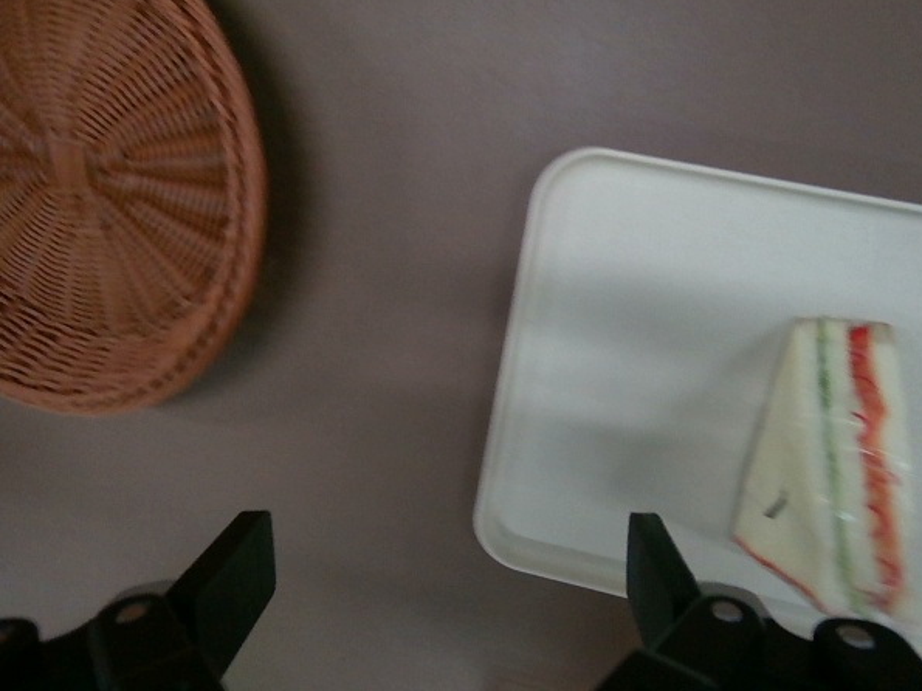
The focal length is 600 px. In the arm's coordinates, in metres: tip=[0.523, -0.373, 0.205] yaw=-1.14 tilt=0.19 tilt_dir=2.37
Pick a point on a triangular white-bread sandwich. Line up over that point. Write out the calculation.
Triangular white-bread sandwich: at (825, 513)
Where the gripper would land: (539, 336)
Gap right in the image ≈ 0.140 m
Gap up in the image ≈ -0.059 m
Image right, in the arm's axes = (cos(yaw), sin(yaw)) = (cos(-1.14), sin(-1.14)) = (0.418, -0.909)
Image up, in the arm's axes = (-sin(yaw), cos(yaw)) = (0.909, 0.418)
Move = gap right * image right + gap up * image up = 0.140 * (0.418, -0.909) + (-0.059) * (0.909, 0.418) = (0.005, -0.152) m
New position = tip + move = (0.523, -0.373) + (0.005, -0.152) = (0.528, -0.525) m
Distance to move = sqrt(0.005^2 + (-0.152)^2) = 0.152 m
Lined up to begin with (within 0.02 m)? 0.152 >= 0.02, so no
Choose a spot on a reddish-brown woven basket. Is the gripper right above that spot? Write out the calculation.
Reddish-brown woven basket: at (132, 171)
Where the gripper would land: (539, 336)
Gap right in the image ≈ -0.244 m
Gap up in the image ≈ 0.098 m
Image right, in the arm's axes = (cos(yaw), sin(yaw)) = (cos(-1.14), sin(-1.14)) = (0.418, -0.909)
Image up, in the arm's axes = (-sin(yaw), cos(yaw)) = (0.909, 0.418)
Move = gap right * image right + gap up * image up = -0.244 * (0.418, -0.909) + 0.098 * (0.909, 0.418) = (-0.013, 0.263) m
New position = tip + move = (0.523, -0.373) + (-0.013, 0.263) = (0.510, -0.110) m
Distance to move = sqrt((-0.013)^2 + 0.263^2) = 0.263 m
Lined up (within 0.02 m)? 0.263 >= 0.02, so no
